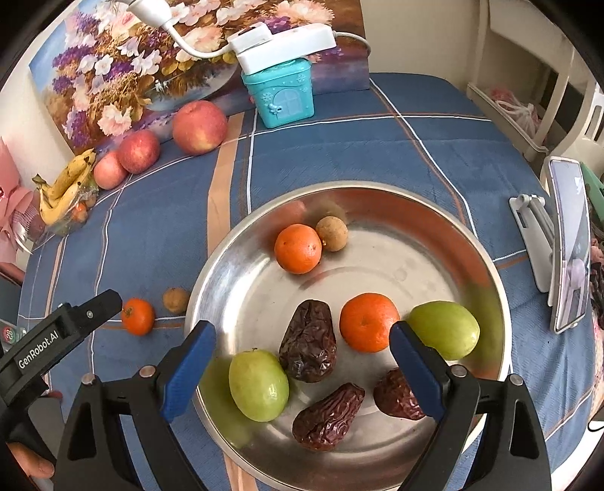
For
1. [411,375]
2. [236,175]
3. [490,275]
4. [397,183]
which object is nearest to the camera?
[411,375]

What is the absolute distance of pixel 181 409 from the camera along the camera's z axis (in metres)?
0.063

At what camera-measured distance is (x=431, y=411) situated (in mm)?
58

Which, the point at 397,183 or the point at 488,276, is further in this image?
the point at 397,183

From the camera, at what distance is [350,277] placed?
0.577 ft

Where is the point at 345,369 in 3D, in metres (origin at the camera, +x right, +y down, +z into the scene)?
(0.031, 0.078, 0.149)

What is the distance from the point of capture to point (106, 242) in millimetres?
246

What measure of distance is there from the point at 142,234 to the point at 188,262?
95 millimetres

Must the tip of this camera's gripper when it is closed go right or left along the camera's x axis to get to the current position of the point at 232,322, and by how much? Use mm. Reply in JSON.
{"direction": "left", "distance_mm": 55}

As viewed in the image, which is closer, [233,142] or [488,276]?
[488,276]

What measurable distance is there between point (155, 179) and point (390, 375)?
35.6 cm

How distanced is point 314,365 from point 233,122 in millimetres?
339

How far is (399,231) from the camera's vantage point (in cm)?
17.4

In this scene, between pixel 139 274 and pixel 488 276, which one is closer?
pixel 488 276

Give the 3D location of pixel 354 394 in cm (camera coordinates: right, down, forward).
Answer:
(3.3, 8.4, 12.3)

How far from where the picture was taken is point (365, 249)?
0.593 ft

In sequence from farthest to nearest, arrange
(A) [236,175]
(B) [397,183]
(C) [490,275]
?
(A) [236,175]
(B) [397,183]
(C) [490,275]

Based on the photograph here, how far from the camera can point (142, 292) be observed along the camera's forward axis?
202 mm

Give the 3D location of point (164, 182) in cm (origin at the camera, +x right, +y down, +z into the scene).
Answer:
(-18.4, -10.4, 26.1)

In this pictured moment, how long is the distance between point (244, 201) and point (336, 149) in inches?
4.37

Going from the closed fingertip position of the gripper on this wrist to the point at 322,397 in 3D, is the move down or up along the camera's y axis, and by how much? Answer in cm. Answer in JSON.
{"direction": "down", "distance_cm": 6.1}

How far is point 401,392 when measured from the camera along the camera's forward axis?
0.361ft

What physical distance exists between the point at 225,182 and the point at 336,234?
0.456ft

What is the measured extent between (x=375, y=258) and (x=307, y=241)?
0.188 feet

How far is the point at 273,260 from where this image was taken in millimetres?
187

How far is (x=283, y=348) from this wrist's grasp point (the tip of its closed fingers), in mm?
26

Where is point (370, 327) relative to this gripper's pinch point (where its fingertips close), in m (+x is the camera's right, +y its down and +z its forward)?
(0.039, 0.004, -0.001)
